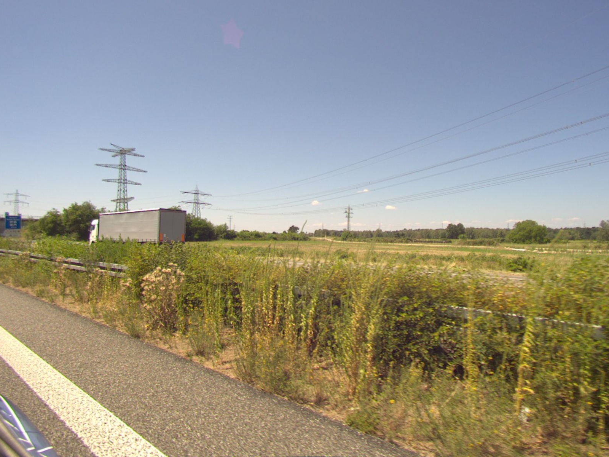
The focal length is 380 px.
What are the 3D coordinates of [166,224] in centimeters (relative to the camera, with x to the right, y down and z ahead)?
(-1161, -32, 3235)

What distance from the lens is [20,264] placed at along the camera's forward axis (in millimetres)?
13146

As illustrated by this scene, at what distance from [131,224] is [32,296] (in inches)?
1160

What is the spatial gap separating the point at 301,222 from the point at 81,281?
8.34 m

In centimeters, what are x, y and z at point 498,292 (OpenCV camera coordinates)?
(188, 60, 363)

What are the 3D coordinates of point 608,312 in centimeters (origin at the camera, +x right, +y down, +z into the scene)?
(241, 64, 295)

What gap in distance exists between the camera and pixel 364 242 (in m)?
3.63

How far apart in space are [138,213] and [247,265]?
33.5m

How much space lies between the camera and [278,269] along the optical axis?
612cm

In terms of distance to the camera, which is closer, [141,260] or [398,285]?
[141,260]

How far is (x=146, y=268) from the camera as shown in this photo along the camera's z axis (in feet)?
25.6

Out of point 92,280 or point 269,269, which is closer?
point 269,269

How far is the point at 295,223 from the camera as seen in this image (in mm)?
4258

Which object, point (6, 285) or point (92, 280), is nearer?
point (92, 280)

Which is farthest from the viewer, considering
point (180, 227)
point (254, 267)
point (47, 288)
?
point (180, 227)

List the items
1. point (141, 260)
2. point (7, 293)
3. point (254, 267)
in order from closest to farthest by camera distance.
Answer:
point (254, 267) < point (141, 260) < point (7, 293)

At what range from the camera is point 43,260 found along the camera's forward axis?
42.2 feet

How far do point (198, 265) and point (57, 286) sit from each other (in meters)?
6.47

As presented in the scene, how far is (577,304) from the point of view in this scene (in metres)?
2.57

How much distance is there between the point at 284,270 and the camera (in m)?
6.09

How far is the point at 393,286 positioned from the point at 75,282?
9186mm

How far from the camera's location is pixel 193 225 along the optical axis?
33.2 meters

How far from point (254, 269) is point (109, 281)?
537 cm
